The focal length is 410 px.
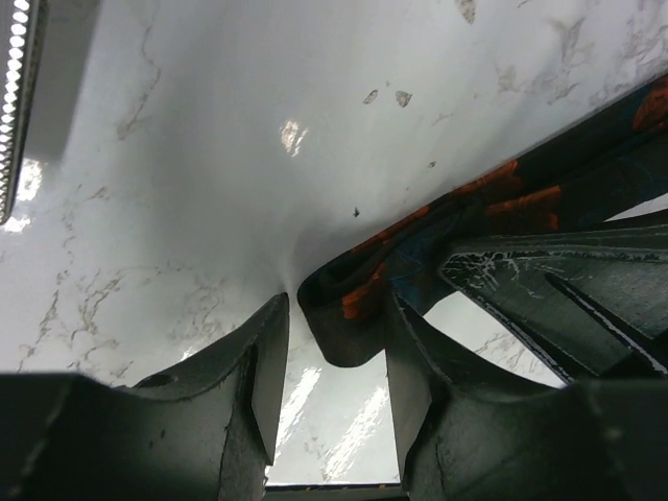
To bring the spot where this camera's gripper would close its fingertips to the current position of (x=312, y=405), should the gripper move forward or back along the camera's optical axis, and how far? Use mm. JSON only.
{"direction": "forward", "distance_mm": 35}

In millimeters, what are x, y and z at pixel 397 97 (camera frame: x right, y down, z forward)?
(18, -50, 132)

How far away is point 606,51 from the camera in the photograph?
0.15m

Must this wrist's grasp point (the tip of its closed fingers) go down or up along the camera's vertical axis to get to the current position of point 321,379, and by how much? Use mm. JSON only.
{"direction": "down", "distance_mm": 37}

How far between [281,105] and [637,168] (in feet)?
0.49

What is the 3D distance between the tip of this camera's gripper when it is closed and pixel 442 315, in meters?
0.06

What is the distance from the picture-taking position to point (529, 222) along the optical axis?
0.16 metres

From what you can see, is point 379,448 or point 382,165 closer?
point 382,165

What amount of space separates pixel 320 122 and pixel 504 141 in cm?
7.5

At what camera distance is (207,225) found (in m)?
0.13

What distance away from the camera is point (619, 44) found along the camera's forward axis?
0.508ft

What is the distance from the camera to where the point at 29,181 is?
0.344 feet

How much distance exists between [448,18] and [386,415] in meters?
0.18

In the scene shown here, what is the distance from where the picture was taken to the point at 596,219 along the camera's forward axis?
6.86 inches

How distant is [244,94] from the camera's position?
0.11 meters

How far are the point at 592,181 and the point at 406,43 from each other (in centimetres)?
9.7

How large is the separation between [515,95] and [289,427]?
16.6cm

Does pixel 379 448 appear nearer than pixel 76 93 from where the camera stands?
No

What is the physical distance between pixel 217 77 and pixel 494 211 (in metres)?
0.11

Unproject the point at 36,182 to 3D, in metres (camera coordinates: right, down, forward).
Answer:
(-0.079, -0.018, 0.106)

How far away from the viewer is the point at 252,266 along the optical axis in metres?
0.14

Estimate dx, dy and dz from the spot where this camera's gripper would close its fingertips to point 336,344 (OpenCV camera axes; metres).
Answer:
(0.000, 0.016, 0.005)

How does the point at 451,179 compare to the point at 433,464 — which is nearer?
the point at 433,464

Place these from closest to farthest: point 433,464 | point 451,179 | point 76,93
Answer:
point 433,464 < point 76,93 < point 451,179

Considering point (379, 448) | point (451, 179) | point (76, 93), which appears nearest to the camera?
point (76, 93)

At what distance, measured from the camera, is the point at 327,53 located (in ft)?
0.39

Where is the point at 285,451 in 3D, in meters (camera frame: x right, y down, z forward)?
(-0.026, 0.094, 0.193)
